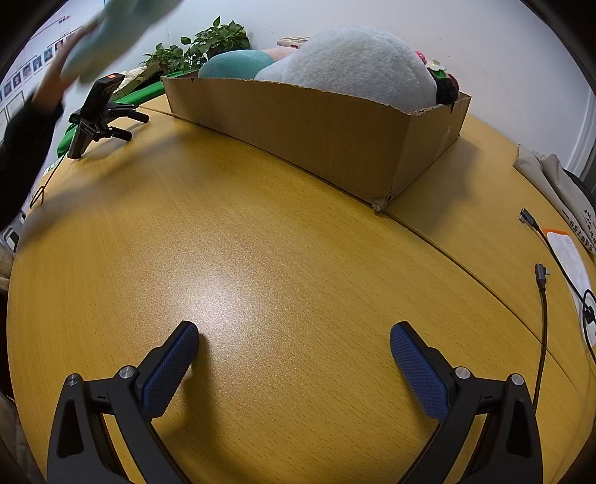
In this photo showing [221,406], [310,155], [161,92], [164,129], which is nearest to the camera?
[221,406]

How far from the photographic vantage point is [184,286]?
0.416 ft

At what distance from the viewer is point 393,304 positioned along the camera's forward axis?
0.119 meters

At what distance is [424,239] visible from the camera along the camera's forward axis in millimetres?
149

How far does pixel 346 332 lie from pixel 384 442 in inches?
2.47

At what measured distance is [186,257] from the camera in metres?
0.140

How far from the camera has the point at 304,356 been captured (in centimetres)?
10.3

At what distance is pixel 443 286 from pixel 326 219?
93 millimetres

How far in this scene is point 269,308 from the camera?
11.9cm

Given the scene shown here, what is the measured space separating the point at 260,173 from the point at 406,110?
0.133 meters

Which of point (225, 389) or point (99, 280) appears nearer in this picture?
point (225, 389)

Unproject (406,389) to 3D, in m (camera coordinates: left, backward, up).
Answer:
(-0.056, -0.090, -0.067)

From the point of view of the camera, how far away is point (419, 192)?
180 mm

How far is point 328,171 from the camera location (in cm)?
17.3

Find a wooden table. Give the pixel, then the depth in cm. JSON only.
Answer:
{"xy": [261, 238], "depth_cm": 14.8}

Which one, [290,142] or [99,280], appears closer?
[99,280]

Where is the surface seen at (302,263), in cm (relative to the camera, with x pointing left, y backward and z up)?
(-0.4, -13.6, -0.5)

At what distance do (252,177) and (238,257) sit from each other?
87 mm

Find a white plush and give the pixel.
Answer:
[354,67]
